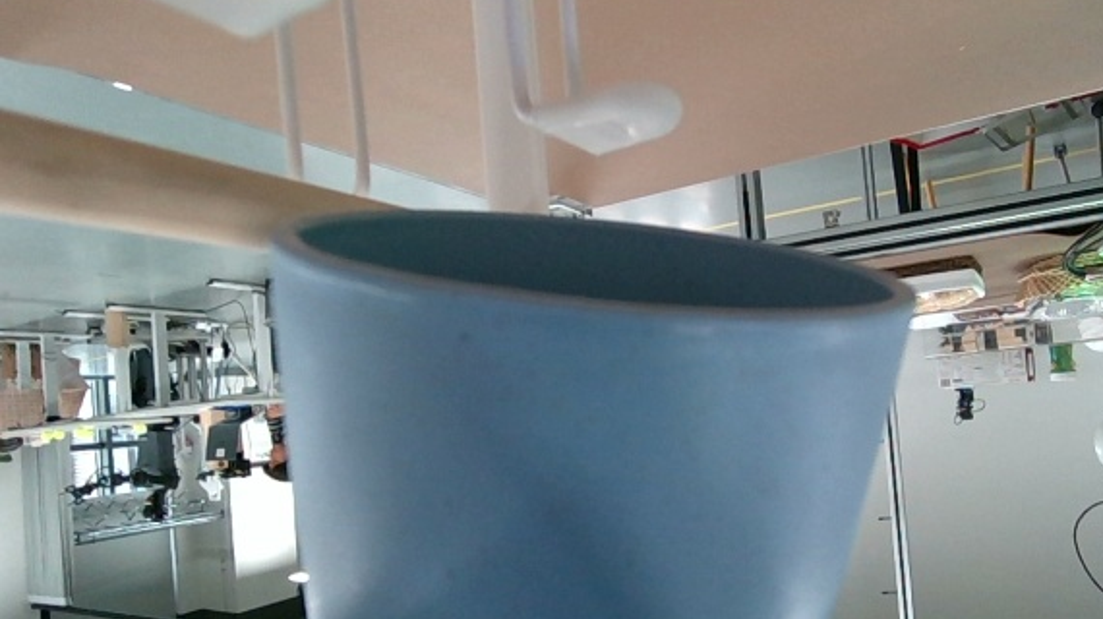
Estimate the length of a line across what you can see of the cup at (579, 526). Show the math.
Actual size ≈ 6.6 cm
Endpoints: (297, 526), (858, 526)
Size in pixels = 858 - 297 = 561 px
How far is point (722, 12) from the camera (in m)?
0.419
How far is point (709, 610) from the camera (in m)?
0.079
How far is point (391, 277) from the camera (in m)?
0.068
